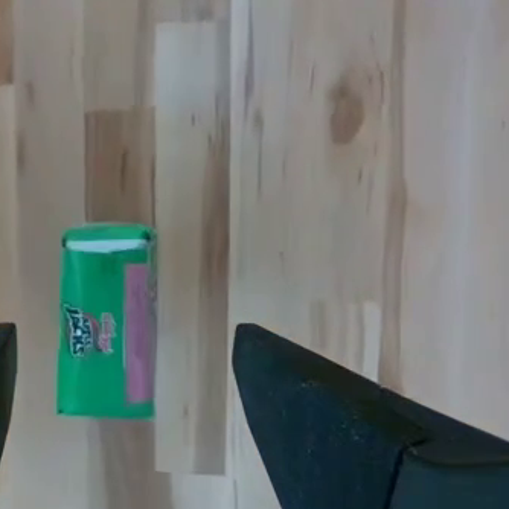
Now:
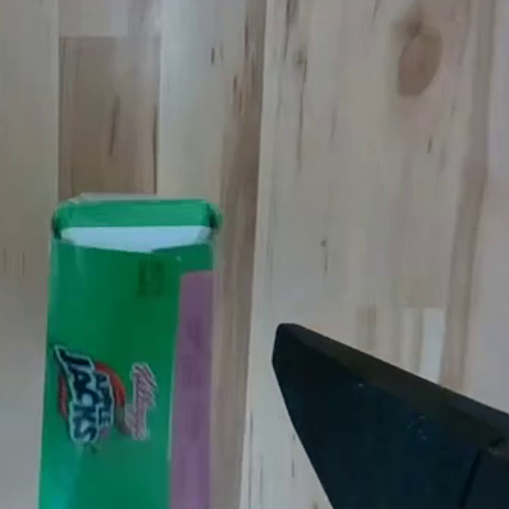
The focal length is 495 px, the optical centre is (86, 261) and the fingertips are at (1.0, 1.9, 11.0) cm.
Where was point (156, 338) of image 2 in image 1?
[113, 297]
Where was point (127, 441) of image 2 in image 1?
[100, 354]
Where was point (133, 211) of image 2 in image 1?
[105, 231]
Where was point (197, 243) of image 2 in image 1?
[137, 248]
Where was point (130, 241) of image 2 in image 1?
[101, 247]
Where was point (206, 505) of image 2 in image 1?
[151, 397]
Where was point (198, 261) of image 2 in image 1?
[137, 258]
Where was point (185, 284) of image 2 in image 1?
[128, 269]
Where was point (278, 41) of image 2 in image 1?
[240, 108]
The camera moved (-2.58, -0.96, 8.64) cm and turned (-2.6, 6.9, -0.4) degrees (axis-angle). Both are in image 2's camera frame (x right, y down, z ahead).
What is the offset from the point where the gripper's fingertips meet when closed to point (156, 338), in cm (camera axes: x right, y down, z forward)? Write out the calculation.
Match in image 1: (113, 297)
Lens distortion: small
Without the rotation = (113, 297) rotated by (2.6, -6.9, 0.4) degrees = (53, 274)
Parallax in x = 53 - 156 = -103 px
Pixels from centre = 53 - 86 = -33 px
Depth = (focal length * move right - pixels from centre * move ahead) / parallax = (495 * (-2.58) - (-33) * 8.64) / (-103) = (-1277.1 - (-285.12)) / (-103) = -991.98 / (-103) = 9.6 cm
Right of the camera = (x - centre x) * depth / focal length = (156 - 86) * 9.6 / 495 = 1.4 cm
Down from the camera = (y - centre y) * depth / focal length = (338 - 261) * 9.6 / 495 = 1.5 cm
Offset = (right, down, depth) - fingertips = (1.4, 1.5, 9.6) - (1.0, 1.9, 11.0) = (0.4, -0.4, -1.4) cm
Between the fingers? yes
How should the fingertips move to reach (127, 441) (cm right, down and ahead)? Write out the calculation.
Match in image 1: (100, 354)
Lens distortion: small
Without the rotation = (100, 354) rotated by (2.6, -6.9, 0.4) degrees = (40, 331)
Parallax in y = 331 - 441 = -110 px
Pixels from centre = 331 - 261 = 70 px
Depth = (focal length * move down - pixels from centre * move ahead) / parallax = (495 * (-0.96) - 70 * 8.64) / (-110) = (-475.2 - 604.8) / (-110) = -1080 / (-110) = 9.8 cm
Right of the camera = (x - centre x) * depth / focal length = (127 - 86) * 9.8 / 495 = 0.8 cm
Down from the camera = (y - centre y) * depth / focal length = (441 - 261) * 9.8 / 495 = 3.6 cm
Offset = (right, down, depth) - fingertips = (0.8, 3.6, 9.8) - (1.0, 1.9, 11.0) = (-0.2, 1.7, -1.2) cm
Between the fingers? maybe
